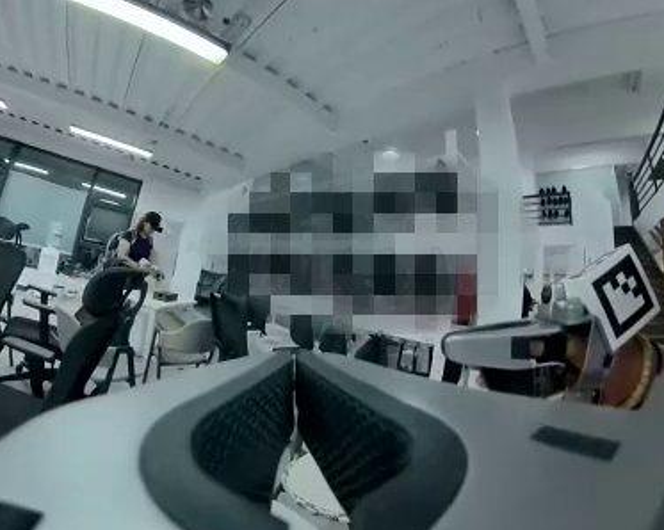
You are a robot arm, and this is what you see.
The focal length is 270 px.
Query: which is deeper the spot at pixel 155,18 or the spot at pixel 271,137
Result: the spot at pixel 271,137
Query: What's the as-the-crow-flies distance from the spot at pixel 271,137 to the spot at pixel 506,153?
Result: ~2.64m
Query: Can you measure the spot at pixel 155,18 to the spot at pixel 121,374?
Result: ~2.15m
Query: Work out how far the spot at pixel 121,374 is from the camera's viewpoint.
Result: ~1.25m
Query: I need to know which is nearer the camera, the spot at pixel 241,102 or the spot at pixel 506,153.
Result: the spot at pixel 506,153
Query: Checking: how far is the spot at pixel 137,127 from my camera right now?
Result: ~2.64m
